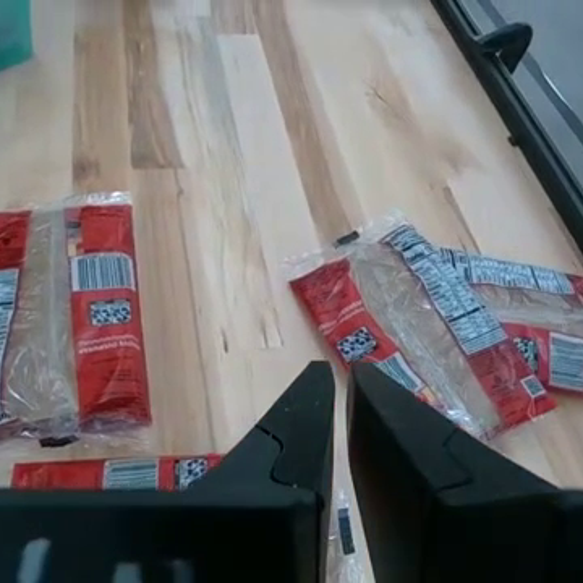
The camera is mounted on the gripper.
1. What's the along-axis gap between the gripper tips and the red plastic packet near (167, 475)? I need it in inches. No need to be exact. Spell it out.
five inches
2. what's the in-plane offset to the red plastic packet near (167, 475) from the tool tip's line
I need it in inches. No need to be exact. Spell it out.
three inches left, five inches down
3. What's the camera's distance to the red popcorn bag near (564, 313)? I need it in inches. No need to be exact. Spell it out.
fifteen inches
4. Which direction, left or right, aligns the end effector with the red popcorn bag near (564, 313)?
right
